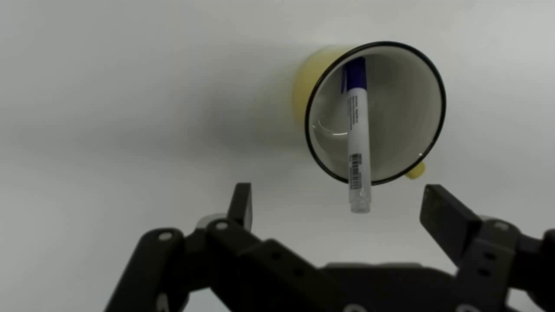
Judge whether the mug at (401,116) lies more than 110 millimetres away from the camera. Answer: yes
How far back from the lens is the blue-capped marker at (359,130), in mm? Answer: The blue-capped marker at (359,130) has a depth from the camera of 226 millimetres.
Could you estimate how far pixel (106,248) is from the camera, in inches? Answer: In this image, the depth of pixel (106,248) is roughly 12.6 inches.
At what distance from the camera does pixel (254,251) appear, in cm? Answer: Pixel (254,251) sits 9.4 centimetres from the camera.
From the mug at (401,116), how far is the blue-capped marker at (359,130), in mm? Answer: The straight-line distance between the mug at (401,116) and the blue-capped marker at (359,130) is 49 millimetres.
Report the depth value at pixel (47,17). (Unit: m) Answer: In camera coordinates, pixel (47,17) has a depth of 0.239 metres.
